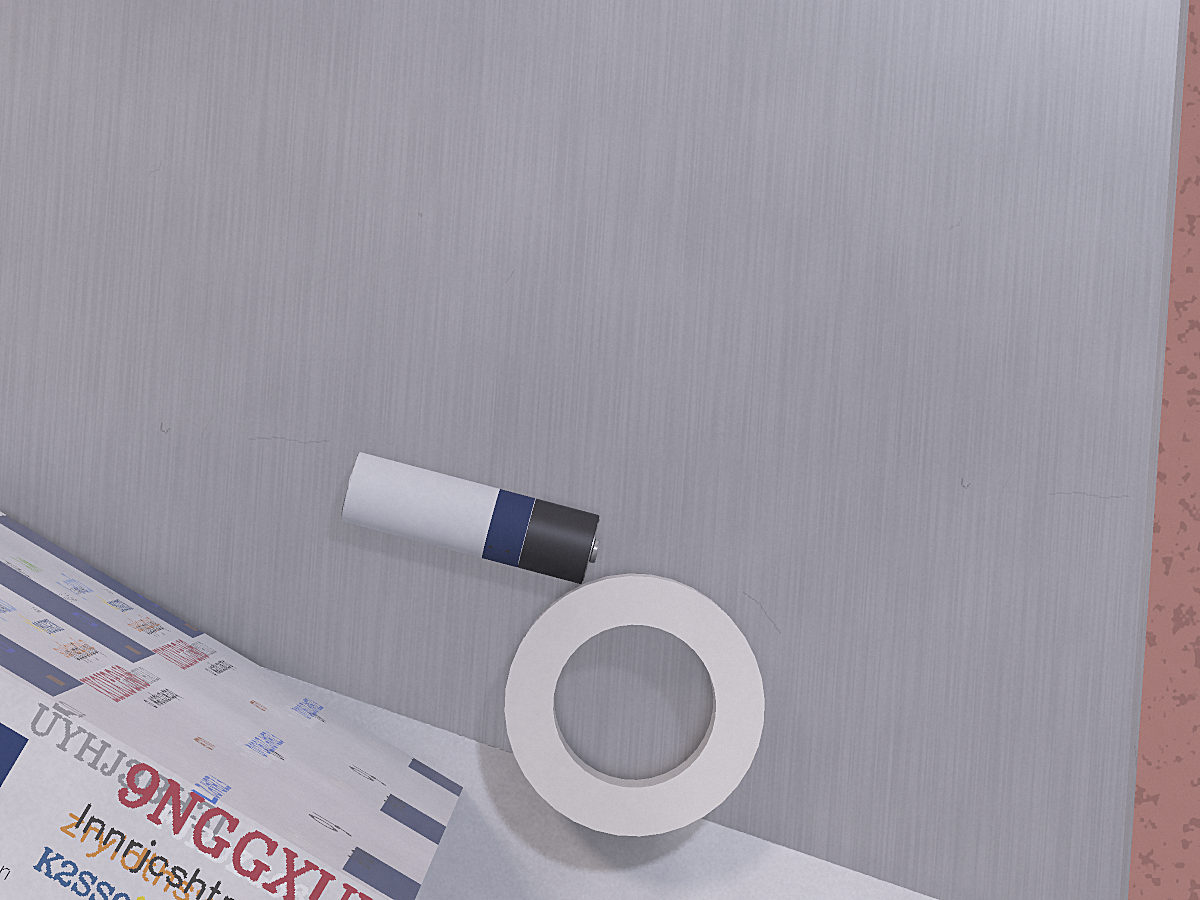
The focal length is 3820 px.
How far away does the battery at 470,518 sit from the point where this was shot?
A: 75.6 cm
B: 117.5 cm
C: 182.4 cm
A
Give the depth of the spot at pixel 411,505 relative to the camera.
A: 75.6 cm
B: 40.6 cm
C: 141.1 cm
A
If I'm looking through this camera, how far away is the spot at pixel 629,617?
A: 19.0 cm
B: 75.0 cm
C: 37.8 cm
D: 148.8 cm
B
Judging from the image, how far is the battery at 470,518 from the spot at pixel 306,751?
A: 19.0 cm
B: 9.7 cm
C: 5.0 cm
B
